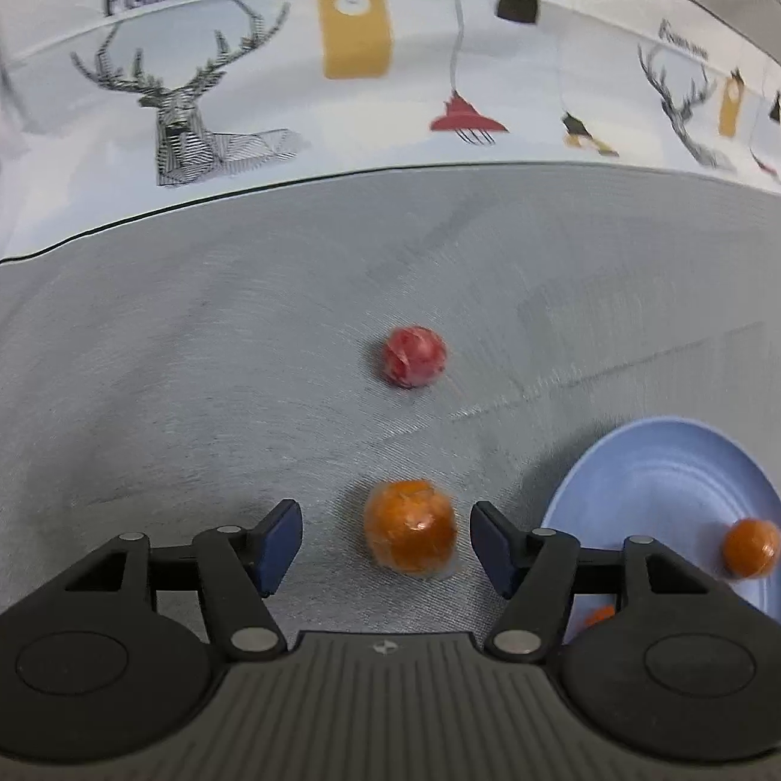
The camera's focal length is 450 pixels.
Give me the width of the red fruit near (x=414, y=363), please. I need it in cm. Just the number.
3.2
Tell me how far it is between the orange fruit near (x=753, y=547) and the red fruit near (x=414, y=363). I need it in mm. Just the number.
214
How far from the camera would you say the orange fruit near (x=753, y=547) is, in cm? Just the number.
17.7
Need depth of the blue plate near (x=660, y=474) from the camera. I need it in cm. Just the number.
21.5
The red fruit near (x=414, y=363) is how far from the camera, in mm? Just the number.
217
